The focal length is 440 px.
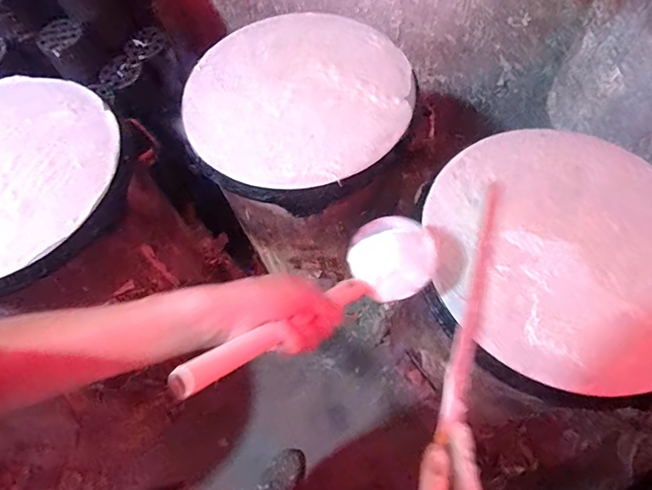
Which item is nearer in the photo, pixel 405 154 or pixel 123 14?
pixel 123 14

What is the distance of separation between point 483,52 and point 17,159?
3.690 ft

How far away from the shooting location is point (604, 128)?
0.892 metres

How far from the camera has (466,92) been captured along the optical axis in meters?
1.326

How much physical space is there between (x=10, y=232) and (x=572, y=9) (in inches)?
49.04

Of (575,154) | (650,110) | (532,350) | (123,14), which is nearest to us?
(532,350)

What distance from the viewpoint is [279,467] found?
1.163 m

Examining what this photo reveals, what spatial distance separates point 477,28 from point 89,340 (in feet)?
3.889

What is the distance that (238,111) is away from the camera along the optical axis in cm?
70.0

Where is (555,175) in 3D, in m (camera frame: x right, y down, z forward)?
(0.325, -0.098, 0.625)

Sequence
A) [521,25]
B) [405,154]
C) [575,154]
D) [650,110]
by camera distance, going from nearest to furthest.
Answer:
1. [575,154]
2. [650,110]
3. [521,25]
4. [405,154]

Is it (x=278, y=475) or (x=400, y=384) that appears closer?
(x=278, y=475)

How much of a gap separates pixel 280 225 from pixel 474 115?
0.898m

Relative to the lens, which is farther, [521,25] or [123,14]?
[521,25]

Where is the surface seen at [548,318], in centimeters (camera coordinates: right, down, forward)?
(26.8, 8.8, 54.0)

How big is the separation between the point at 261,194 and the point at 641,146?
75.9cm

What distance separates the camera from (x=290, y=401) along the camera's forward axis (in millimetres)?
1282

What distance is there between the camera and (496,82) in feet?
4.176

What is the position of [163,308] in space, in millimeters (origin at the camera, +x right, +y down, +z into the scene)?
(-127, 50, 353)

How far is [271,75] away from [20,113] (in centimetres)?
41.0

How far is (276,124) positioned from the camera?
0.694 m

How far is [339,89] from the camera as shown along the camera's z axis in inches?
27.93

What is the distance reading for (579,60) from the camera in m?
0.895
